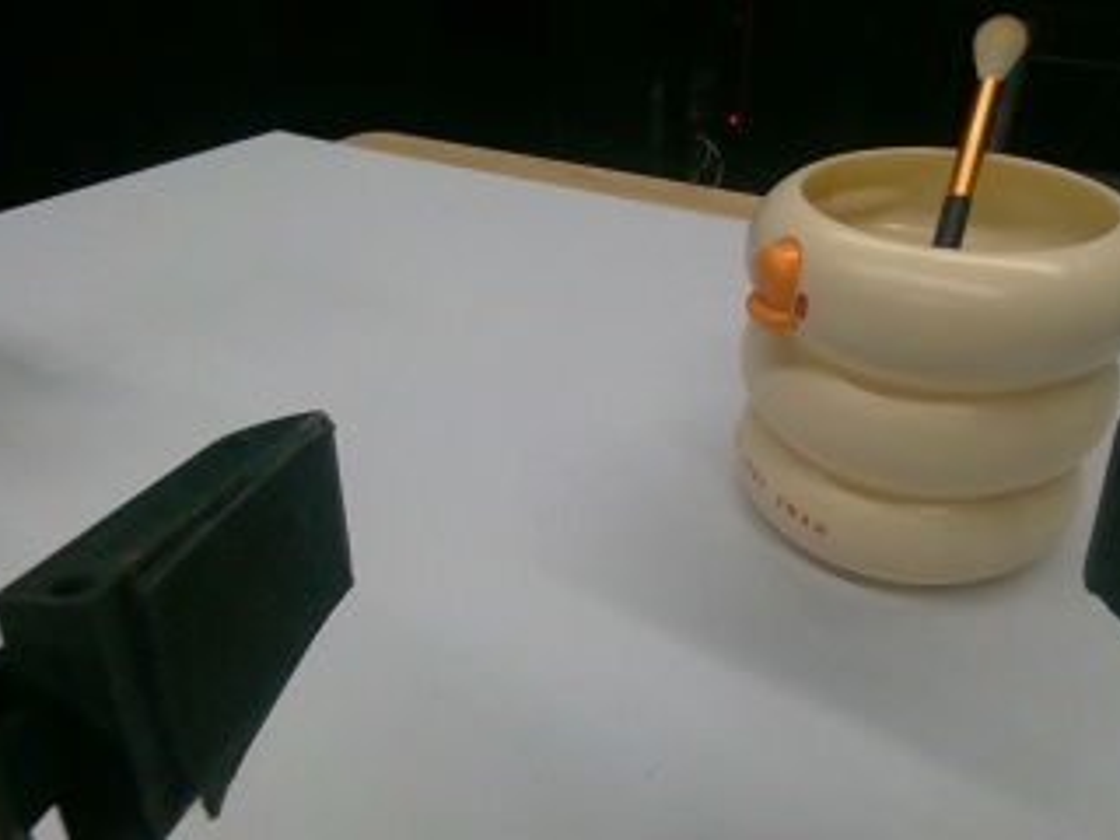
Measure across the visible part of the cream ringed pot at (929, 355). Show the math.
Real size ≈ 9.4 cm
Edge pixels: (742, 360), (1117, 374)
Size in pixels = sqrt((1117 - 742)^2 + (374 - 360)^2) = 375 px
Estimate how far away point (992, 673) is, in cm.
19.2
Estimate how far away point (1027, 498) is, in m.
0.20
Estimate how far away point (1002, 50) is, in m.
0.22
